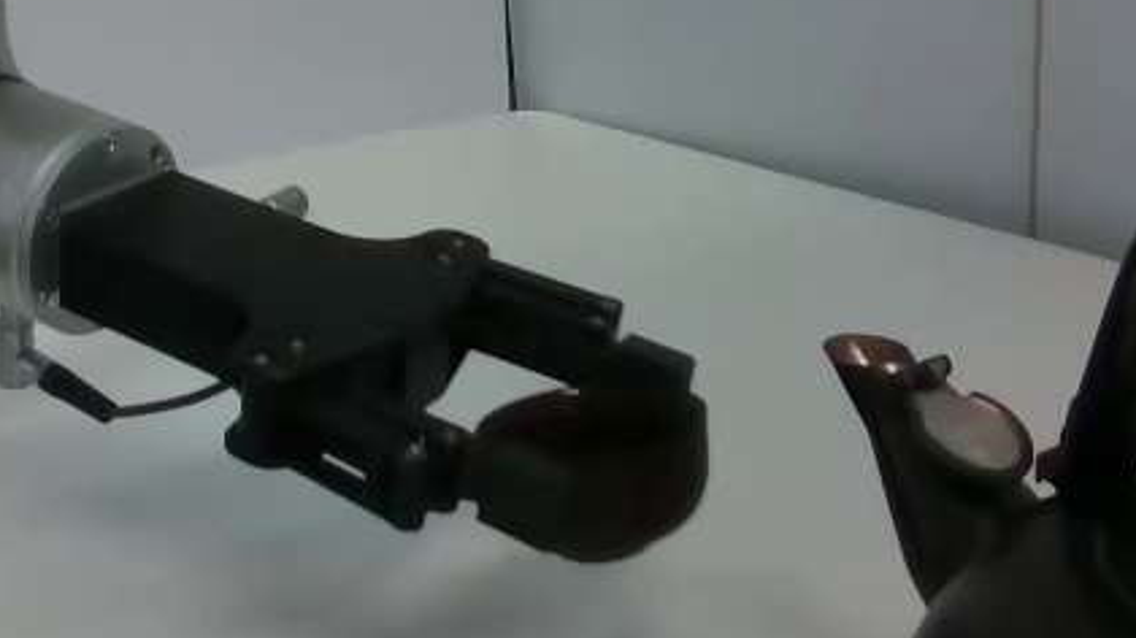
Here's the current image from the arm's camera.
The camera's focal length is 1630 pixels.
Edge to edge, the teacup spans 0.054 meters.
